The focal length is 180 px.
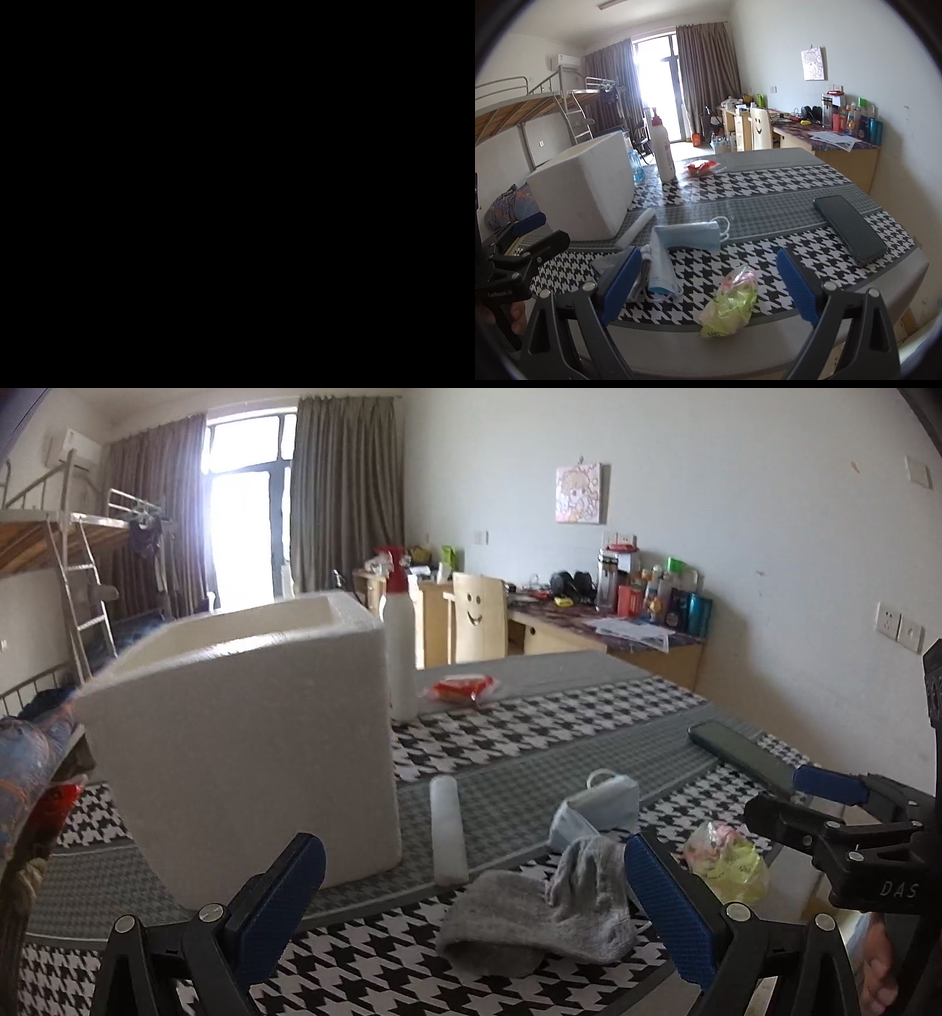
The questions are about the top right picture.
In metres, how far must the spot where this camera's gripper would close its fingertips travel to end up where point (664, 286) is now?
0.083

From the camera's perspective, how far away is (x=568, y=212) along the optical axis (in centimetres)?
24.4

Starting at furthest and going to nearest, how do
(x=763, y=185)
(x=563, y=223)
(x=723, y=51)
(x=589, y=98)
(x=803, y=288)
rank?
(x=723, y=51) → (x=589, y=98) → (x=763, y=185) → (x=563, y=223) → (x=803, y=288)

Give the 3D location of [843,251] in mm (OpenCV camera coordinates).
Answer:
(196, 77, 198)

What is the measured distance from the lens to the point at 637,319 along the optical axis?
160mm

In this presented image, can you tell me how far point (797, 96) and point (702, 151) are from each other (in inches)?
77.37

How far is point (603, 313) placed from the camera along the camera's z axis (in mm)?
56

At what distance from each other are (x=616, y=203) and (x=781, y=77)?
2.154 m

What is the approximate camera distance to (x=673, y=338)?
0.464 ft

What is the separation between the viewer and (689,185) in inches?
16.63

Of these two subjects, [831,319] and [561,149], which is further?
[561,149]

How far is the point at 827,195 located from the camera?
1.057 ft

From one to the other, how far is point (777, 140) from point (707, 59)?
3.118m

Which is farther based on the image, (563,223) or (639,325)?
(563,223)

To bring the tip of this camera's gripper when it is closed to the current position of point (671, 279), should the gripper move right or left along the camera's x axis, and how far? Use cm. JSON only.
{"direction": "left", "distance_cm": 4.3}

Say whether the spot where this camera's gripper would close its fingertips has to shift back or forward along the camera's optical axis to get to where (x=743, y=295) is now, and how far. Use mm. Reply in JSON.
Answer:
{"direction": "forward", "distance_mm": 21}

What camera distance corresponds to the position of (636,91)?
303.0cm

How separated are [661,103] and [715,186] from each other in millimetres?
3792

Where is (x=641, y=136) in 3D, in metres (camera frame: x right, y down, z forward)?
(-1.298, -1.187, 3.101)

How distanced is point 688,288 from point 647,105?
13.340 ft

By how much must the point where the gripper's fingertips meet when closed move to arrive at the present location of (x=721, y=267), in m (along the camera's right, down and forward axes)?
(0.015, 0.051, 0.091)

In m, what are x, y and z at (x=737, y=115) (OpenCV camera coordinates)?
(0.316, -0.938, 1.828)

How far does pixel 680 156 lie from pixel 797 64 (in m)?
2.335

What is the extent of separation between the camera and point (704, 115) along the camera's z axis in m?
3.116

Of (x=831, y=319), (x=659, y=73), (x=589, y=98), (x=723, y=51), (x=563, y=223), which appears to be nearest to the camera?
(x=831, y=319)

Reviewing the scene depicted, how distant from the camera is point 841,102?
32.29 inches

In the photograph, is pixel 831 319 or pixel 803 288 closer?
pixel 831 319
